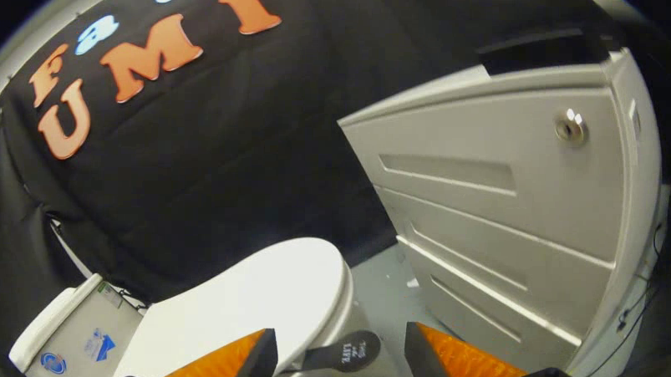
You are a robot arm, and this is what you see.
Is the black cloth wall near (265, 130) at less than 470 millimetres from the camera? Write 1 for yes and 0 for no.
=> 0
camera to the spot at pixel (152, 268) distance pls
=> Roughly 1090 millimetres.
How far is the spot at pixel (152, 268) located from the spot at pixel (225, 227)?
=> It comes to 530 millimetres.
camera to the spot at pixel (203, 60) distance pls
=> Close to 841 millimetres.
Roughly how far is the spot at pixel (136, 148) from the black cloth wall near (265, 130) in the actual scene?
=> Around 569 millimetres, point to point.
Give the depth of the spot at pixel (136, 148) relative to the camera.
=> About 885 millimetres.
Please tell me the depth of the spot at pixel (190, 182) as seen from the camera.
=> That's 996 millimetres.
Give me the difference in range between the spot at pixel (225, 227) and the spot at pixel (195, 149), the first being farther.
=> About 144 millimetres further away.
